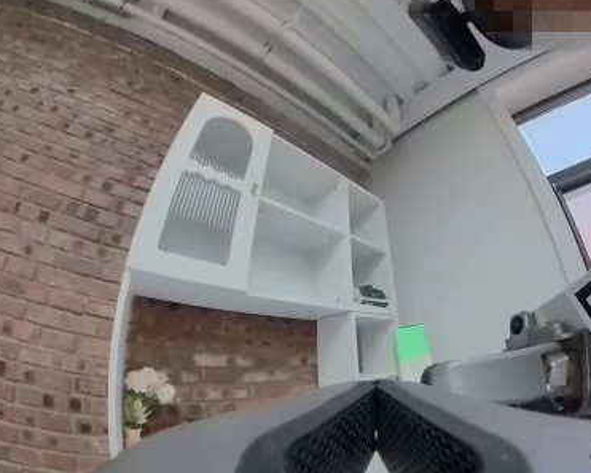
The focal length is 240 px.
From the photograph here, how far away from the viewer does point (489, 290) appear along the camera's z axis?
35.81 inches

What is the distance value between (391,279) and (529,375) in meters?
1.086

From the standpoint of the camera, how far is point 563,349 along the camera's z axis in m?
0.083

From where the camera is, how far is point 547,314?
0.392ft

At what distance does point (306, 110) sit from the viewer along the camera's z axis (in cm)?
160.5

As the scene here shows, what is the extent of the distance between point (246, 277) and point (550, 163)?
1935mm

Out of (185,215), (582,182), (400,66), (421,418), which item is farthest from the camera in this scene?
(400,66)

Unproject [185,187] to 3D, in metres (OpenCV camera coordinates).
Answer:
(-0.324, -0.143, 0.722)

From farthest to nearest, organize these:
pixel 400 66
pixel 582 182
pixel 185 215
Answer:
pixel 400 66 → pixel 582 182 → pixel 185 215

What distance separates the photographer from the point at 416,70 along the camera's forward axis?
1555 mm

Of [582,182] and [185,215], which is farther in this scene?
[582,182]

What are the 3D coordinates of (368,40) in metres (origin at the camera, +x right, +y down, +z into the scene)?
(0.420, -1.444, 1.448)

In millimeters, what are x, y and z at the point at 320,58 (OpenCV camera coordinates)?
(84, -1057, 1277)

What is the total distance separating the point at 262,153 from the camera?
93.3 centimetres

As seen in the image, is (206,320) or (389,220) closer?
(206,320)

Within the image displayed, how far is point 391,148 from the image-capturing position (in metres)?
1.931

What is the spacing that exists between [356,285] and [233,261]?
30.44 inches

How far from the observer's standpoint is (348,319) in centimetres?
90.3

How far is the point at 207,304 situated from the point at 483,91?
217.3 centimetres

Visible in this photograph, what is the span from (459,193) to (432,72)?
1112 mm

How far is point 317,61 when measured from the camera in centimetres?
128.2

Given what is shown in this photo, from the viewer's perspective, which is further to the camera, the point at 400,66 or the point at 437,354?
the point at 400,66

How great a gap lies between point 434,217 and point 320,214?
739 mm
